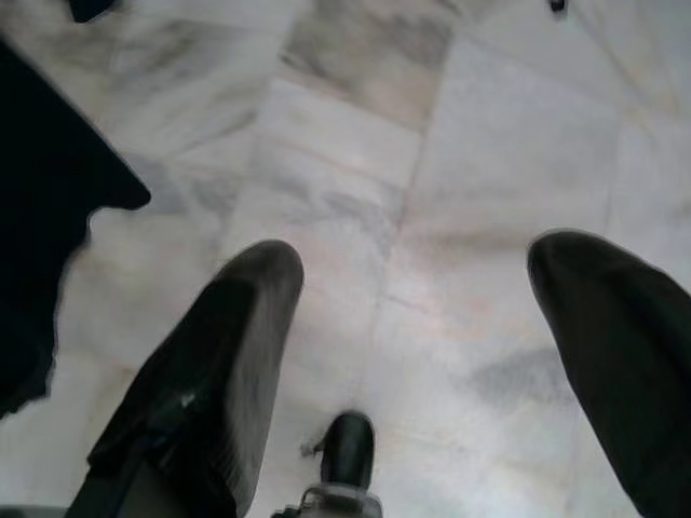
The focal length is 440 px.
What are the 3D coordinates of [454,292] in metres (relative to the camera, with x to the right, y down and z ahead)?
(0.163, 0.059, 0.679)

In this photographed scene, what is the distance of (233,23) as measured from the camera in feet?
2.865

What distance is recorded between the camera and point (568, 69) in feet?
2.685

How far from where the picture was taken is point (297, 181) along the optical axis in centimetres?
74.4

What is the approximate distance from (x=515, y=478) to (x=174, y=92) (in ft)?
2.871

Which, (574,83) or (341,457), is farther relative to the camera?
(574,83)

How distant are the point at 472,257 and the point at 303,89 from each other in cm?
44.0

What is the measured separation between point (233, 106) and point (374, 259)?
40.4 cm

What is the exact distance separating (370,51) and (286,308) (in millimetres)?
847

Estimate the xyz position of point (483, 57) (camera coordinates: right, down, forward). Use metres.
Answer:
(0.252, -0.372, 0.818)

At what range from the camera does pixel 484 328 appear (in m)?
0.665

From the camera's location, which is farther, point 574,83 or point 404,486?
point 574,83

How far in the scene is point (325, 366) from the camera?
65.1 cm

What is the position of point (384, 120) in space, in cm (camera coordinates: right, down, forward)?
(6.4, -24.1, 77.6)

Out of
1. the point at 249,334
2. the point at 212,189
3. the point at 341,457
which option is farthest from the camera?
the point at 212,189

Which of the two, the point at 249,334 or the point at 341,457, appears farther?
the point at 341,457

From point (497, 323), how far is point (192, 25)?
2.674 feet

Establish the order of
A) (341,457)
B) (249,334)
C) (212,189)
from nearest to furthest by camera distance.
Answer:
1. (249,334)
2. (341,457)
3. (212,189)

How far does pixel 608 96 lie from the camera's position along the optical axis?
80.2 centimetres

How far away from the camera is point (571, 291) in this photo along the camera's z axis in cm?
8.4

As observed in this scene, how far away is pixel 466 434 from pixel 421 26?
29.03 inches

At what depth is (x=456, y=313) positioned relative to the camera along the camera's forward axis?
2.205ft

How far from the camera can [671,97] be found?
799 millimetres
